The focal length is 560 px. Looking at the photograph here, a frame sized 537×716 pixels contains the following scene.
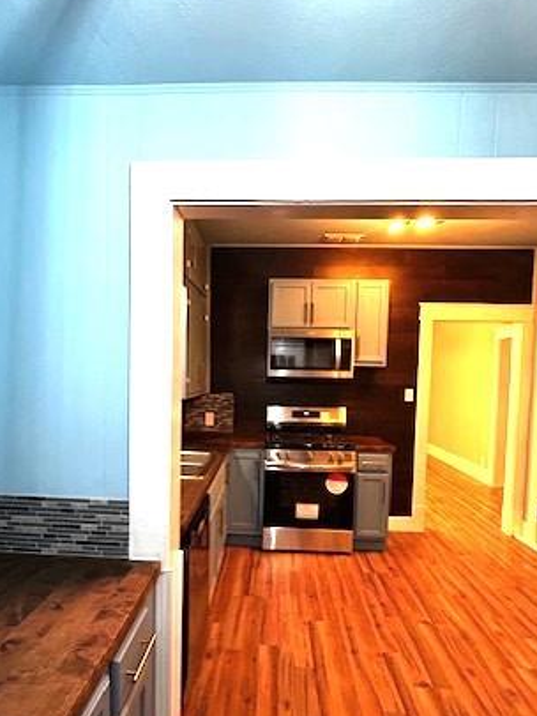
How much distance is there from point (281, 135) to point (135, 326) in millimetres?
706

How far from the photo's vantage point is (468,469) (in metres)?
7.93

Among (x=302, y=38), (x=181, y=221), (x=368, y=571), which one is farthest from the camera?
(x=368, y=571)

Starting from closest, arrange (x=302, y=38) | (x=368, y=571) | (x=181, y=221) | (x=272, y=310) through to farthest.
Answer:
1. (x=302, y=38)
2. (x=181, y=221)
3. (x=368, y=571)
4. (x=272, y=310)

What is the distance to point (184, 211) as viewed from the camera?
1.74 m

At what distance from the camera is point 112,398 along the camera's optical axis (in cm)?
168

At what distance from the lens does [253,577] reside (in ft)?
12.5

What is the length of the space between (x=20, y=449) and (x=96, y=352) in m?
0.39

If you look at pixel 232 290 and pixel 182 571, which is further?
pixel 232 290

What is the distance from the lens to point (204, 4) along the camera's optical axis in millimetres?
1351

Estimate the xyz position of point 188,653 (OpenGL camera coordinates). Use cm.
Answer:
(-33, -121, -218)

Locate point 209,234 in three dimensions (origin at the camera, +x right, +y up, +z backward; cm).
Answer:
(-49, 99, -461)

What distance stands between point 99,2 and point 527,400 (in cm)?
473

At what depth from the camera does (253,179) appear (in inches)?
65.1

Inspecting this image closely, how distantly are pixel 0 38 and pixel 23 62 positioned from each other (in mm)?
111

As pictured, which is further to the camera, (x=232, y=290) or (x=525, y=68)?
(x=232, y=290)

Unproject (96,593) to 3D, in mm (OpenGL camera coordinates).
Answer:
(-453, -620, -1406)

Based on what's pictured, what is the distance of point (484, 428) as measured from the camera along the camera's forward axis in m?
7.64

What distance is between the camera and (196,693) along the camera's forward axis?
235cm

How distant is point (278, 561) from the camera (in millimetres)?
4171

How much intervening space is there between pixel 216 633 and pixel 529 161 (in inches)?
104

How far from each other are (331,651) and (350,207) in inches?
89.2
